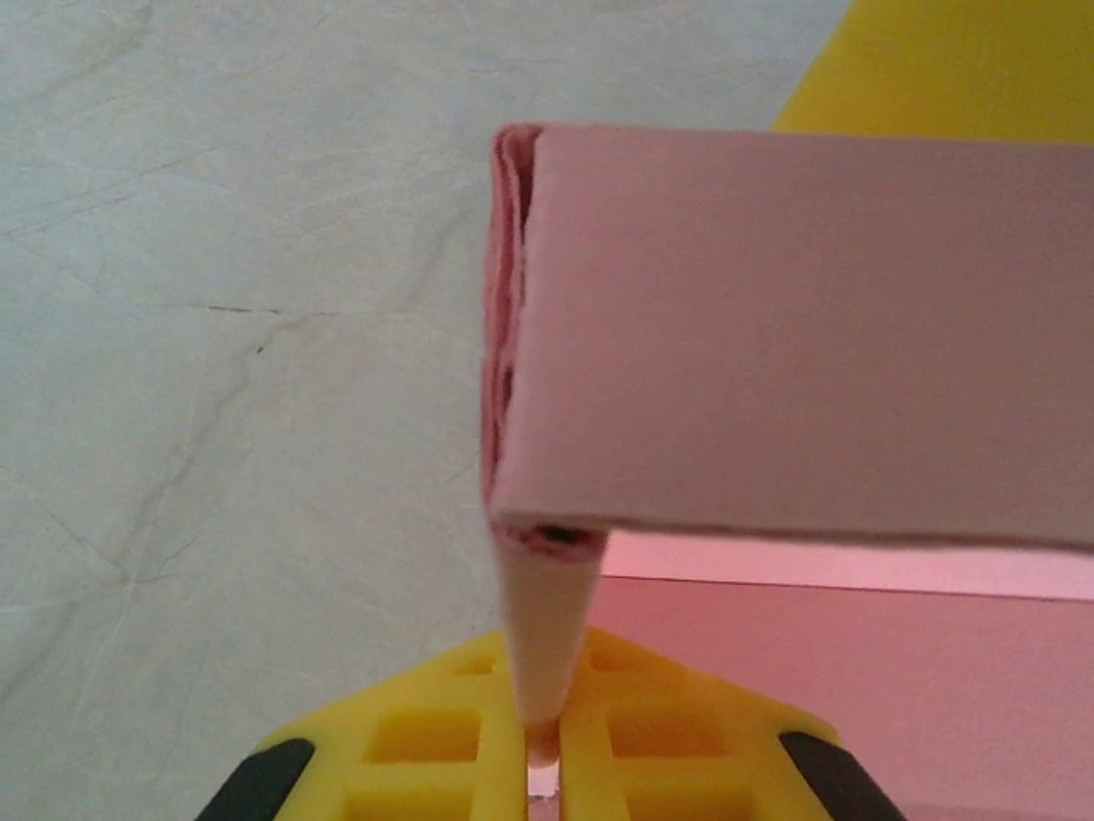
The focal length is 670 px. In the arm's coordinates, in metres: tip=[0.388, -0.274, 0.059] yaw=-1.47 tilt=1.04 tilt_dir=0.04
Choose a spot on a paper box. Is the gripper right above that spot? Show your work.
Paper box: at (804, 342)
Where the gripper would land: (542, 666)
Gap right in the image ≈ 0.012 m
Gap up in the image ≈ 0.007 m
Image right, in the arm's axes = (cos(yaw), sin(yaw)) = (cos(-1.47), sin(-1.47)) = (0.101, -0.995)
Image up, in the arm's axes = (-sin(yaw), cos(yaw)) = (0.995, 0.101)
Move = gap right × image right + gap up × image up = 0.012 × (0.101, -0.995) + 0.007 × (0.995, 0.101) = (0.008, -0.011) m
Target = tip + move = (0.388, -0.274) + (0.008, -0.011) = (0.396, -0.285) m
Distance to move = √(0.008² + (-0.011)²) = 0.014 m
Lined up (within 0.02 m)? 0.014 < 0.02, so yes
